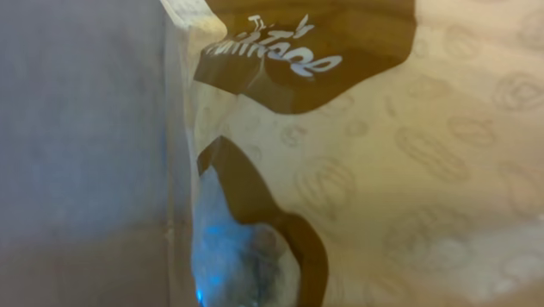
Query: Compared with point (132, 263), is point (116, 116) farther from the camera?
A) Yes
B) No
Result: B)
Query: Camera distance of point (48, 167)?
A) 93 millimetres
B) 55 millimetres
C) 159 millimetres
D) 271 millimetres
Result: C)
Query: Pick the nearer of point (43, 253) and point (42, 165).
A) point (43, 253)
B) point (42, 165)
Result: B)
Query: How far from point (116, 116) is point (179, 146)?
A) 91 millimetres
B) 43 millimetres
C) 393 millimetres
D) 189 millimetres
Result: B)
